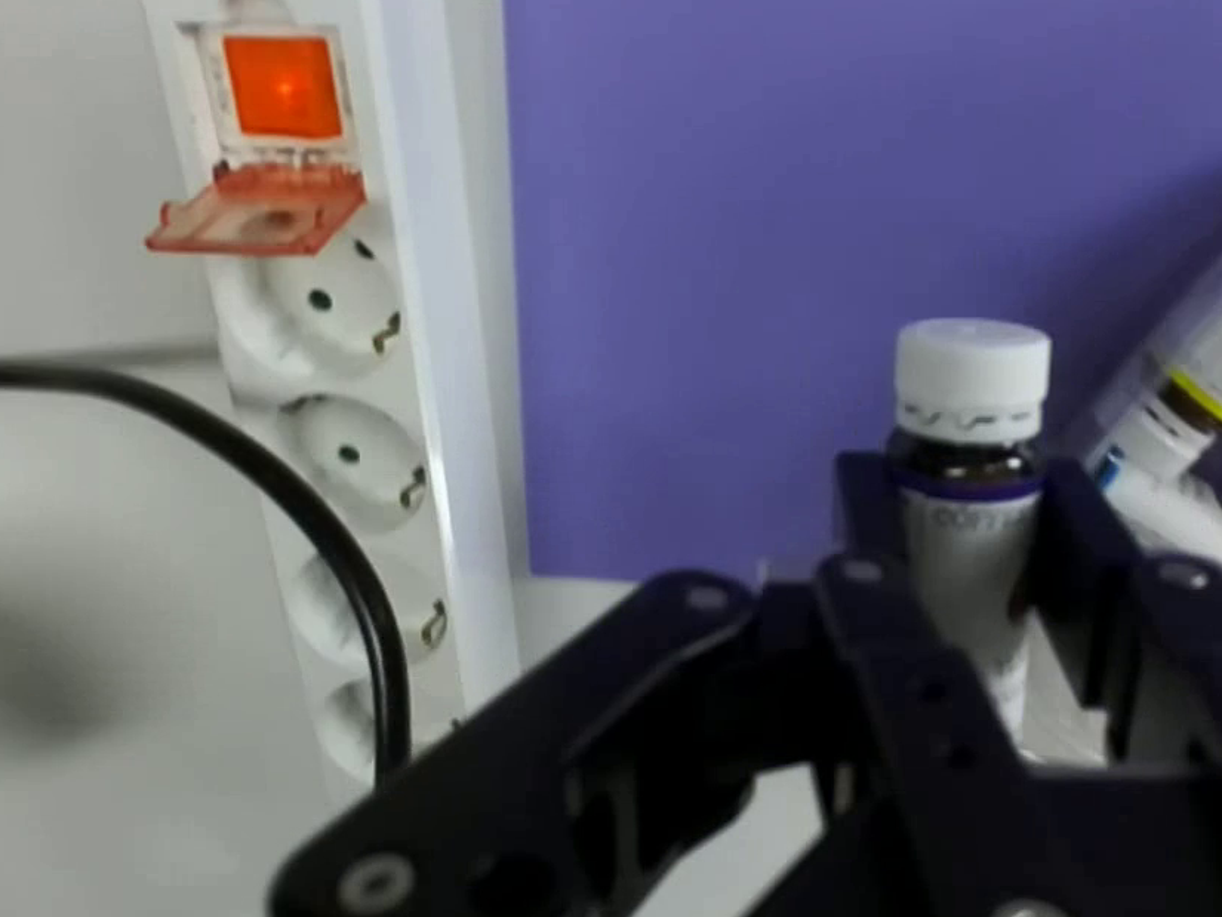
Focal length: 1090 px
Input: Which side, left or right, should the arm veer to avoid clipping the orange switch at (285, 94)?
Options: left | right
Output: right
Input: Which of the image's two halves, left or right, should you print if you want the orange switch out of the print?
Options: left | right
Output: right
